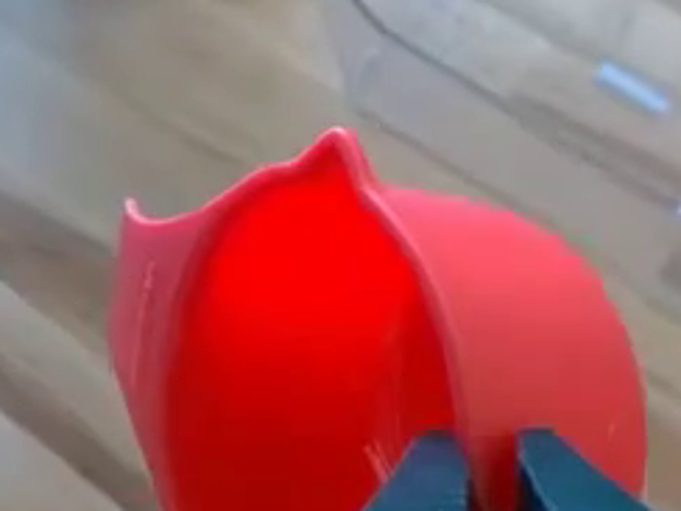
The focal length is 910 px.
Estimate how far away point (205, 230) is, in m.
0.150
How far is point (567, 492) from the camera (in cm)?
8.7
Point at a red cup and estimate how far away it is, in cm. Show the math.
Location: (353, 314)
Edges: (156, 485), (624, 327)
Apparent size = √((624 − 156)² + (485 − 327)²) = 494 px
Actual size ≈ 8.3 cm
Distance from the camera = focal length × actual size ÷ apparent size = 910 × 8.3 ÷ 494 = 15.3 cm
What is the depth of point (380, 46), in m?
0.476
